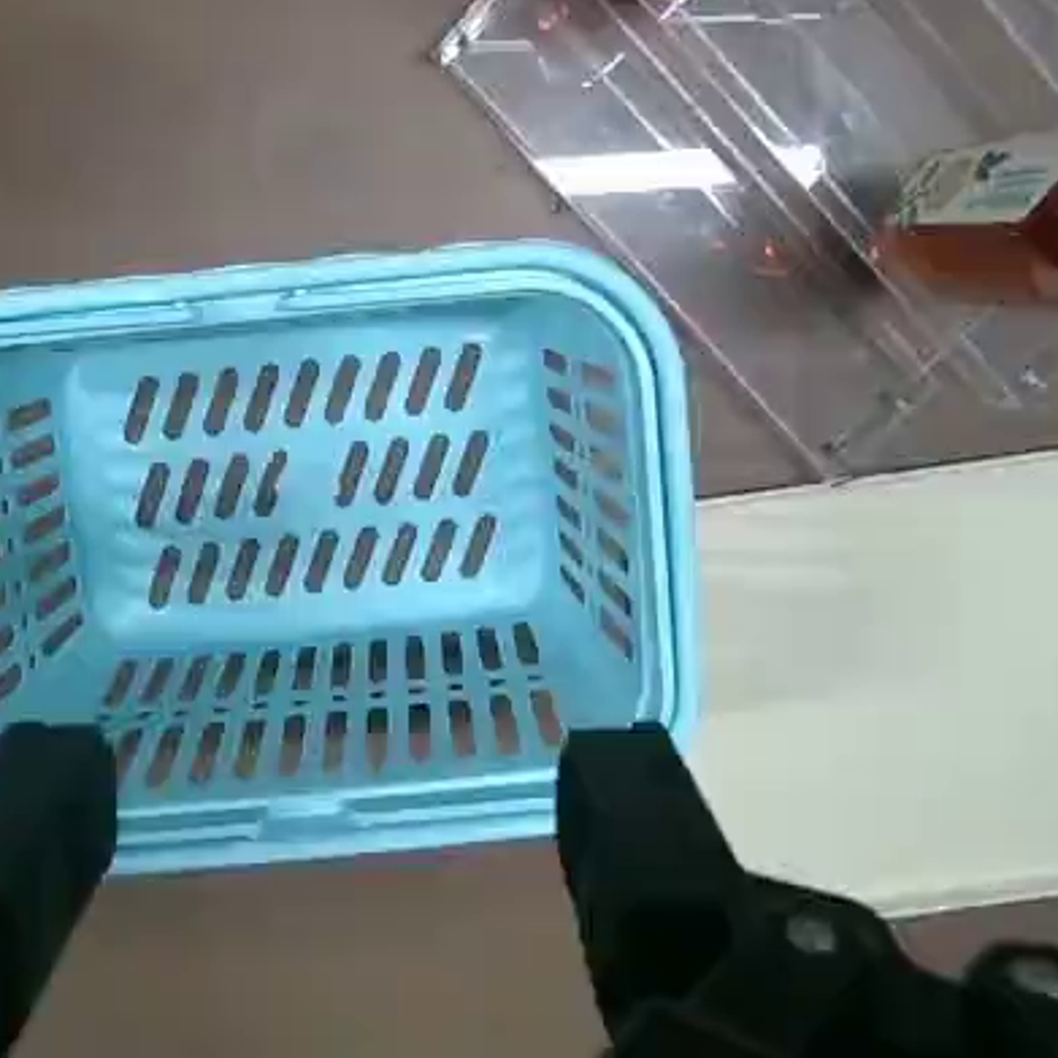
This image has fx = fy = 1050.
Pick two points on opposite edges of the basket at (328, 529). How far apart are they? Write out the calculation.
Real span ~ 23.2 cm
Edges: (243, 270), (300, 857)
Span in pixels = sqrt((300 - 243)**2 + (857 - 270)**2) = 590 px
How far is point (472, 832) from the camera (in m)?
0.415
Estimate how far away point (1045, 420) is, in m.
0.571
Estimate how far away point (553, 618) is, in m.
0.544
